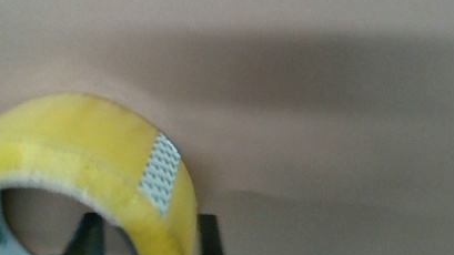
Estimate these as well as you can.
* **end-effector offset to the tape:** Left by 2 centimetres, up by 4 centimetres and back by 2 centimetres
